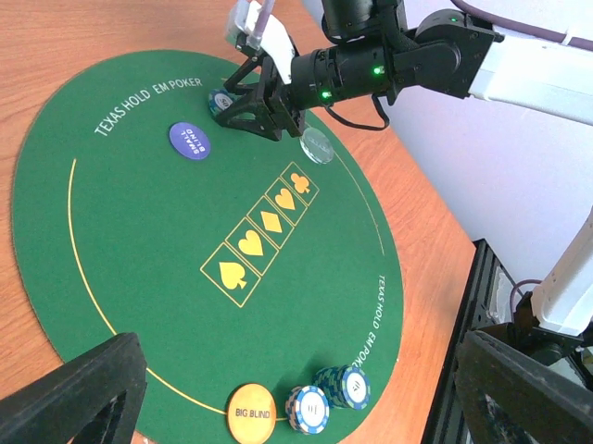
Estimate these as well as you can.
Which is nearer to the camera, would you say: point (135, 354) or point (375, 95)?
point (135, 354)

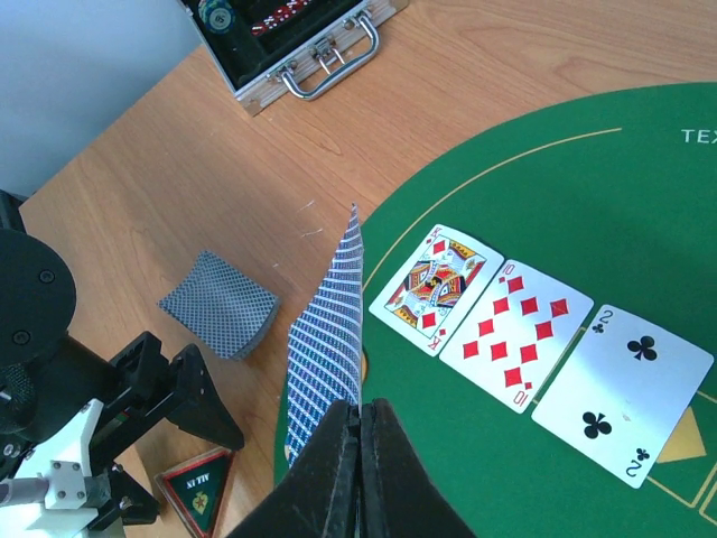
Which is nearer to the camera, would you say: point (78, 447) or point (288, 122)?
point (78, 447)

